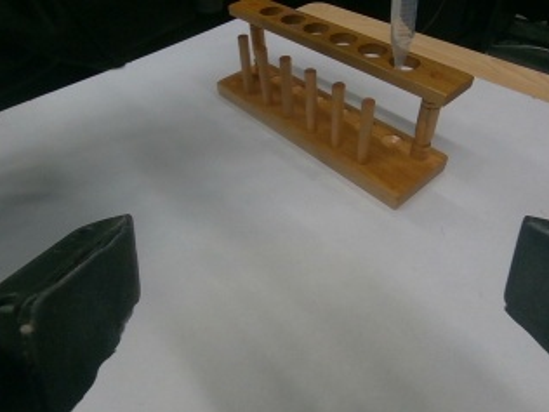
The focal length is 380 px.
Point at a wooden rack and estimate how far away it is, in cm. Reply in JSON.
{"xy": [390, 160], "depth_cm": 30.8}
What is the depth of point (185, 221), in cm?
29.6
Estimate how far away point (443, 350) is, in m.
0.22
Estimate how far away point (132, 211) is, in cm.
30.7
